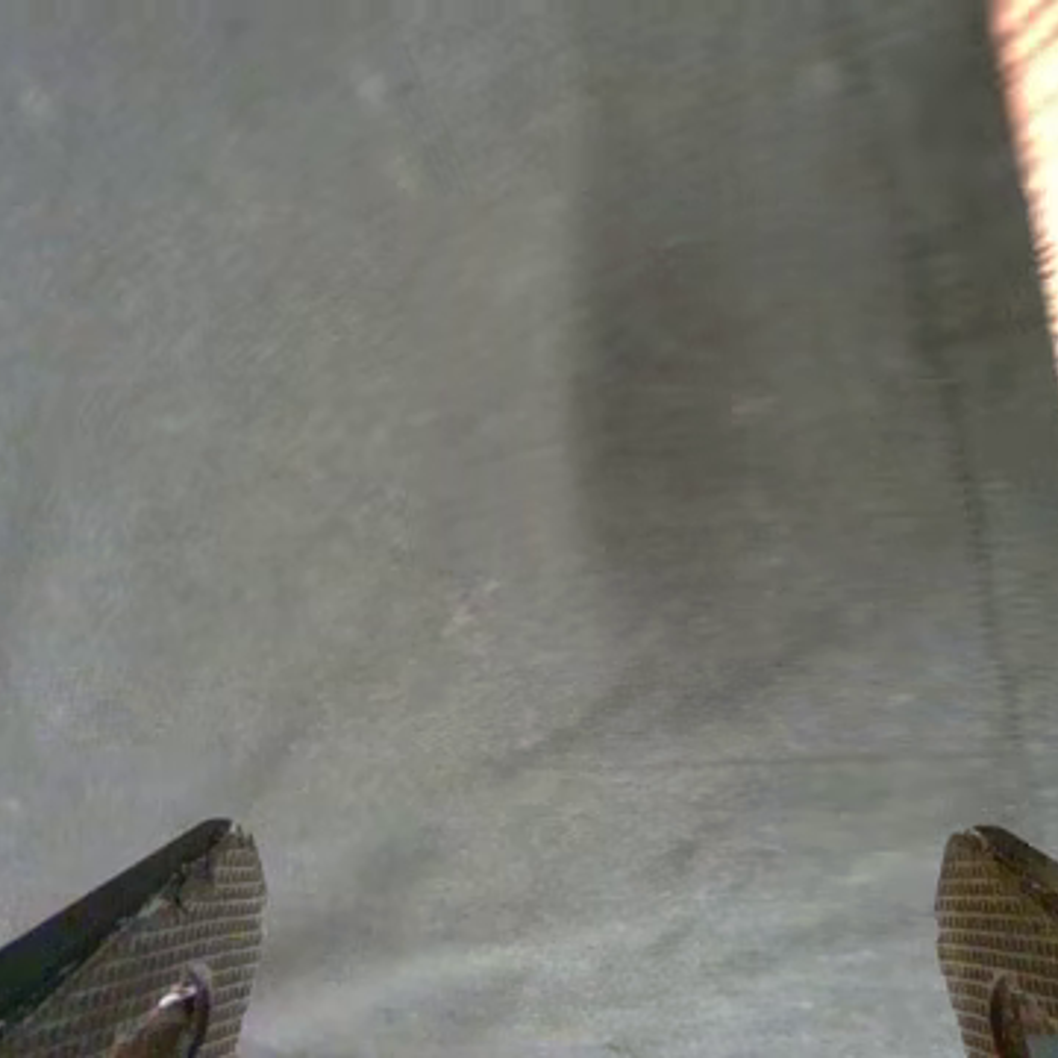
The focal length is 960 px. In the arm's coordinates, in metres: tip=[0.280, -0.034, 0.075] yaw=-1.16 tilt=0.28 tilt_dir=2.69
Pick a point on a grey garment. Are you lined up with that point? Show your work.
Grey garment: pixel (365, 439)
Going straight down, the gripper lands at: (704, 452)
Error right in the image ≈ -0.064 m
Error up in the image ≈ -0.006 m
Image right, in the arm's axes = (cos(yaw), sin(yaw)) = (cos(-1.16), sin(-1.16)) = (0.399, -0.917)
Image up, in the arm's axes = (-sin(yaw), cos(yaw)) = (0.917, 0.399)
Move = error right · image right + error up · image up = -0.064 · (0.399, -0.917) + (-0.006) · (0.917, 0.399) = (-0.031, 0.056) m
New position = tip + move = (0.280, -0.034) + (-0.031, 0.056) = (0.249, 0.022) m
Distance to move = √((-0.031)² + 0.056²) = 0.064 m
Lined up (within 0.02 m)? 0.064 ≥ 0.02, so no
